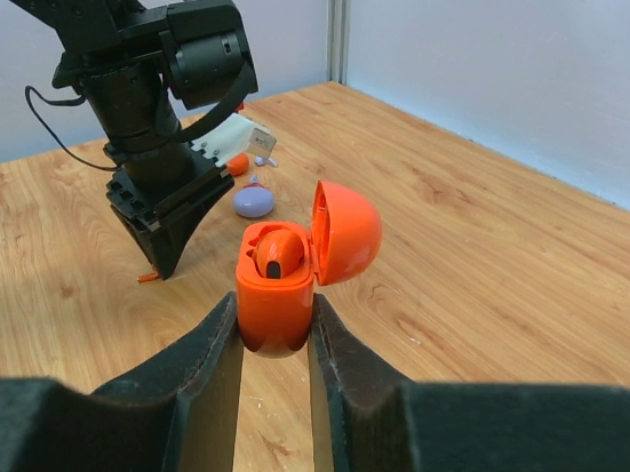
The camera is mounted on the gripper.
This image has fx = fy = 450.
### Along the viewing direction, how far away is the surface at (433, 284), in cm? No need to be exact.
About 44 centimeters.

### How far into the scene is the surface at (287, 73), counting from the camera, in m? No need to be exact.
About 0.88 meters.

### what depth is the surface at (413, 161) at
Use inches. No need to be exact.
About 25 inches.

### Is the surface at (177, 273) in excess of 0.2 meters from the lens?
Yes.

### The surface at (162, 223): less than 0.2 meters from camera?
No.

